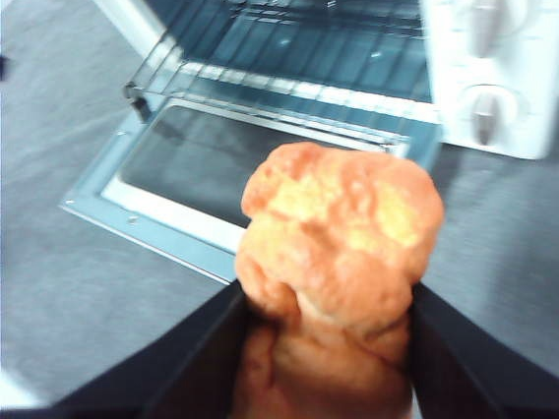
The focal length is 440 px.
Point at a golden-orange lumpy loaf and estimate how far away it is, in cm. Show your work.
Position in the image: (338, 244)
Edge pixels: (239, 277), (411, 295)
Size in the image = √((411 - 239)² + (295 - 277)²) = 173 px
Real size ≈ 3.8 cm
Distance from the camera = focal length · real size / size in the image = 440 · 3.8 / 173 = 9.7 cm
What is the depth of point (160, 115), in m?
0.477
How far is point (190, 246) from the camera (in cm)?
34.5
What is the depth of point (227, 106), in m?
0.451
